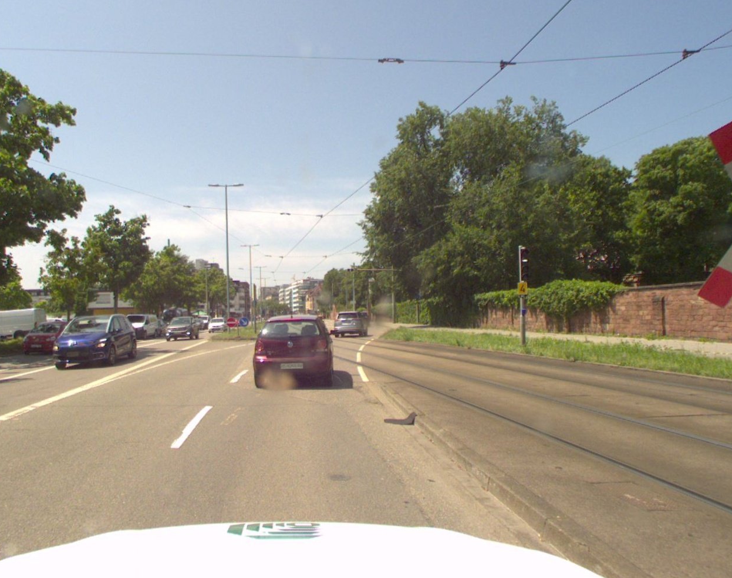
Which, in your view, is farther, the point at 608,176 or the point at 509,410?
the point at 608,176

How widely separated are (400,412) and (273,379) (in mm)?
3340

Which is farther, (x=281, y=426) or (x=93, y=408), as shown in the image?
(x=93, y=408)

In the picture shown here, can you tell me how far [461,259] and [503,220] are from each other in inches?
158

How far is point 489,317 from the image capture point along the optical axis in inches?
1623

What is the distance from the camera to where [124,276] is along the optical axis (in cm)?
4062

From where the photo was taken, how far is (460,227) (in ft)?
137

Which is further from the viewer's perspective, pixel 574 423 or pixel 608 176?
pixel 608 176

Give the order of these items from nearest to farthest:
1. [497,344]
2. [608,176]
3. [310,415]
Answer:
1. [310,415]
2. [497,344]
3. [608,176]

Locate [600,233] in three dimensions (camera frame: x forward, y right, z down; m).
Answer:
(72.26, 26.14, -6.22)

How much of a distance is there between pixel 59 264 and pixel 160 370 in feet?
69.6

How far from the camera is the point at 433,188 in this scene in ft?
163

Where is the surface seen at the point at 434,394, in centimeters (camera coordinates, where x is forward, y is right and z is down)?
(1011, 107, 180)

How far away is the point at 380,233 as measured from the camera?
49.4 metres

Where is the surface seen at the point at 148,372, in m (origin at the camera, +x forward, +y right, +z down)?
(14.47, -5.92, 2.23)

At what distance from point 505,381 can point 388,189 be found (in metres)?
35.2

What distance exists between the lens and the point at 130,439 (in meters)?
6.60

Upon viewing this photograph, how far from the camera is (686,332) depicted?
889 inches

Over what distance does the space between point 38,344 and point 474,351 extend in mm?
18353

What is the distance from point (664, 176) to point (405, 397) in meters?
73.2

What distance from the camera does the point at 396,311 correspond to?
228 feet

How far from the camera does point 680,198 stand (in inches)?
2842

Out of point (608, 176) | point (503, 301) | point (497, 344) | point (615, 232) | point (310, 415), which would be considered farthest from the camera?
point (608, 176)
